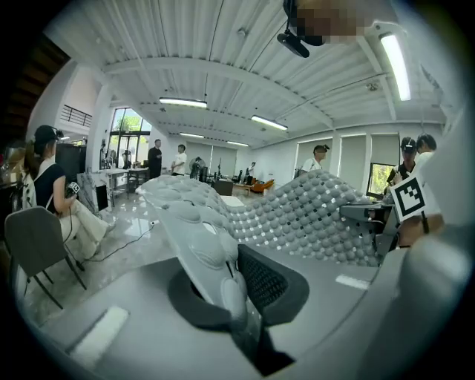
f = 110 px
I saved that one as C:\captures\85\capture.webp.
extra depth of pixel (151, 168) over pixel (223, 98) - 46 centimeters
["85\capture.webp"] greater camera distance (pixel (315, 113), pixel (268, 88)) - pixel (315, 113)
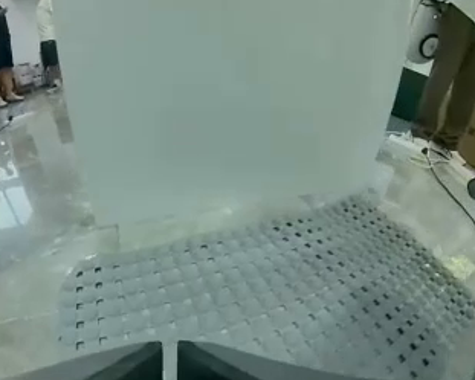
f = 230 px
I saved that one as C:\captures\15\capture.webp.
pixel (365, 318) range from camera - 29 centimeters
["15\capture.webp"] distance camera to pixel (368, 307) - 30 centimeters
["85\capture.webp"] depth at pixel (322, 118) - 215 centimeters
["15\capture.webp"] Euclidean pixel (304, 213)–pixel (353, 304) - 21 centimeters
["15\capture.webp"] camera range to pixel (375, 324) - 28 centimeters
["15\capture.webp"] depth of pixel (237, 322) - 25 centimeters
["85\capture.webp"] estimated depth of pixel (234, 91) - 209 centimeters
